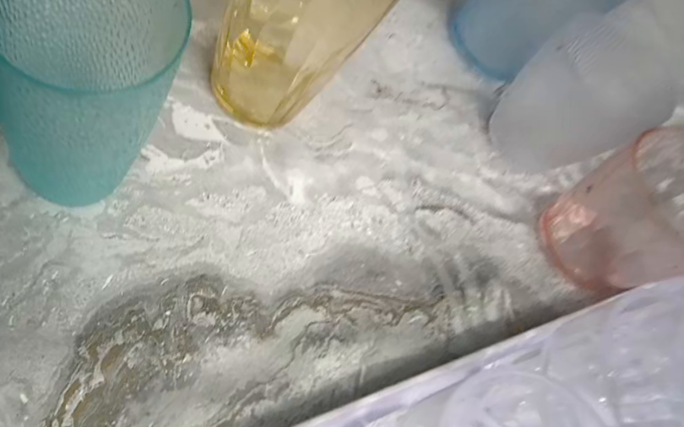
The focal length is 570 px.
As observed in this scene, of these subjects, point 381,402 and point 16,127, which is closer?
point 16,127

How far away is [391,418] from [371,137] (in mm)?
158

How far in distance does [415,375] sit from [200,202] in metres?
0.140

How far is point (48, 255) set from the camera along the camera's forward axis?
253 millimetres

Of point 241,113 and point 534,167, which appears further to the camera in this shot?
point 534,167

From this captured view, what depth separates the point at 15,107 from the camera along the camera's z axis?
182 millimetres

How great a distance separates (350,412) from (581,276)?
0.575 ft

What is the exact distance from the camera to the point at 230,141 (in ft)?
1.063

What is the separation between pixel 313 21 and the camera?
0.251 meters

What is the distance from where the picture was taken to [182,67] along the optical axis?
0.329 m

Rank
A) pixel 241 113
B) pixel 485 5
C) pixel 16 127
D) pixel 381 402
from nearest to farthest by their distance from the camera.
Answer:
pixel 16 127 < pixel 381 402 < pixel 241 113 < pixel 485 5

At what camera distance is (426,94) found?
40.8cm

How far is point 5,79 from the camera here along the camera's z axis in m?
0.169

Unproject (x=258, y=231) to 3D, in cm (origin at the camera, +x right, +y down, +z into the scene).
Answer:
(-4.8, 0.8, 31.0)

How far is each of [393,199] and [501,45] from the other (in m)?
0.138

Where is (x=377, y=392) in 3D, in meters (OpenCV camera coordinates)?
(0.014, 0.084, 0.307)

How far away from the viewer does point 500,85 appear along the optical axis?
444mm

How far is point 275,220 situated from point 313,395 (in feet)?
0.289

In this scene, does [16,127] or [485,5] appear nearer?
[16,127]

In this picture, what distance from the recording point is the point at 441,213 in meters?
0.372

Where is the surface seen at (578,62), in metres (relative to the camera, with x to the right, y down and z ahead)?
(0.132, -0.085, 0.369)

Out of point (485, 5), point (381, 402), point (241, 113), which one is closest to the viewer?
point (381, 402)

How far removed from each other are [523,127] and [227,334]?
0.739 ft
